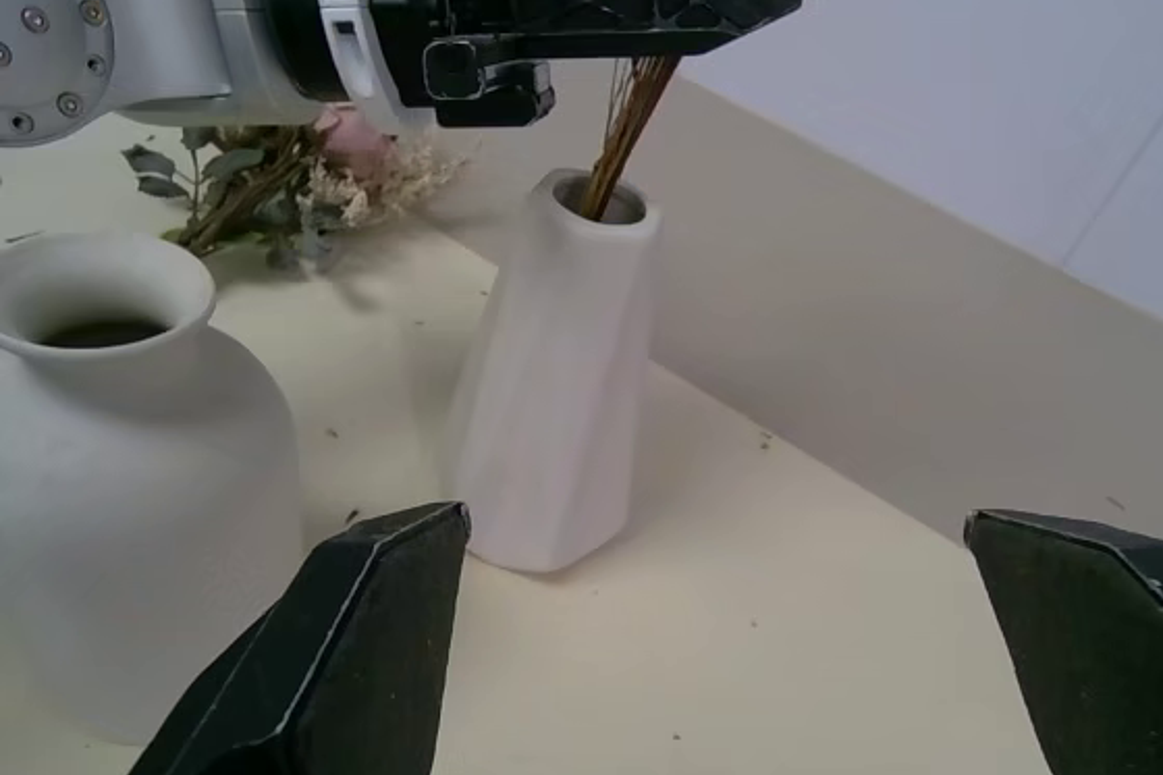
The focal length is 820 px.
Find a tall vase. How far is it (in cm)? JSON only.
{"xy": [547, 406], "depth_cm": 28.2}
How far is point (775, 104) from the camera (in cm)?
71.5
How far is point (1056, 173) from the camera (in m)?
0.64
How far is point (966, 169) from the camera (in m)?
0.67
